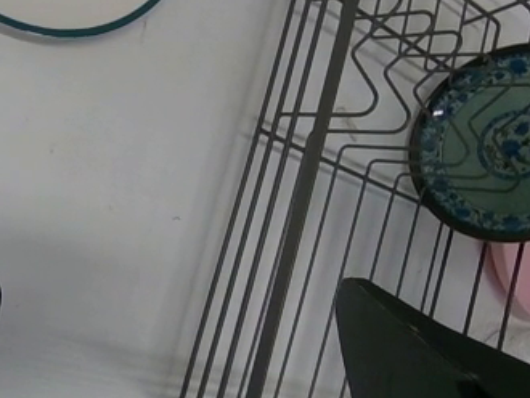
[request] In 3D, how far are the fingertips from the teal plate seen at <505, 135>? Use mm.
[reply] My estimate: 397 millimeters.
